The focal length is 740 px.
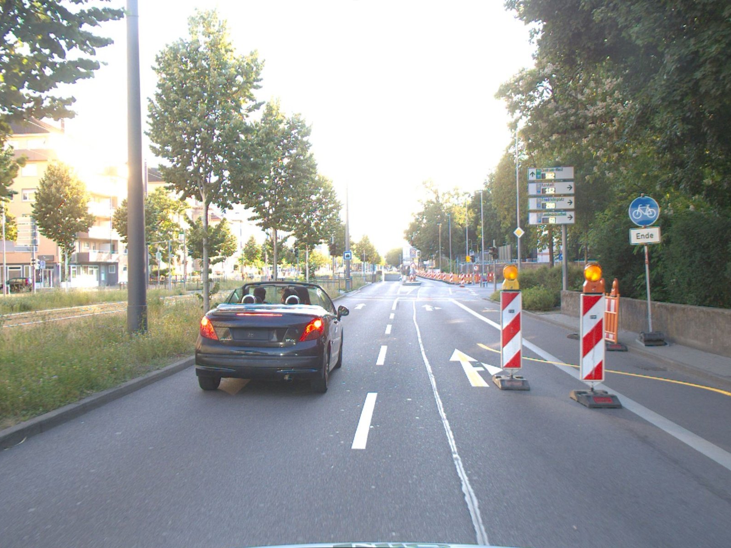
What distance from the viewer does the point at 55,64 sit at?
845cm

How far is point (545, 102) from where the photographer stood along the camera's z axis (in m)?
24.0

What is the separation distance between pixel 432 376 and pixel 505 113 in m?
15.2

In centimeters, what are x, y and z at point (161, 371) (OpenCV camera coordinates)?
(-285, 130, 1022)

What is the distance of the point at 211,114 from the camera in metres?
19.2

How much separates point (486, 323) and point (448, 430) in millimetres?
14931

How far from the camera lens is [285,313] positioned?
8845mm

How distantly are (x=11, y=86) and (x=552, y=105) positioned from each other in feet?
59.4

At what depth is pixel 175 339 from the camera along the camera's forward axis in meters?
12.2

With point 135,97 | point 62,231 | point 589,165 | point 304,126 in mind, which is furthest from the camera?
point 62,231

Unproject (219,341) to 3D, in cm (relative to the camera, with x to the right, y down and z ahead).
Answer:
(-175, 78, 880)

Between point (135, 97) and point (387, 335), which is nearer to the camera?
point (135, 97)

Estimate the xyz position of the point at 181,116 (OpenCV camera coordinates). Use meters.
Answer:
(-4.36, -3.55, 17.35)

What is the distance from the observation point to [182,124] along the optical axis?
1899cm

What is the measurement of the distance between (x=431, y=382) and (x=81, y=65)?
5.95m

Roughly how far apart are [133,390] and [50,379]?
159cm

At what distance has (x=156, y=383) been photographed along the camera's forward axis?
988cm

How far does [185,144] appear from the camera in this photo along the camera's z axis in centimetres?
1724

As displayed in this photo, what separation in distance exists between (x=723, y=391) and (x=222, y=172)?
1178cm

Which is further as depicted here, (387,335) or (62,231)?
(62,231)

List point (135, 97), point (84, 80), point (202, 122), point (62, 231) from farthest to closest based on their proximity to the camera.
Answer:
1. point (62, 231)
2. point (202, 122)
3. point (135, 97)
4. point (84, 80)

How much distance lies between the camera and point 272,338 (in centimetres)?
877

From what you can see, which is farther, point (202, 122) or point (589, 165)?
point (589, 165)
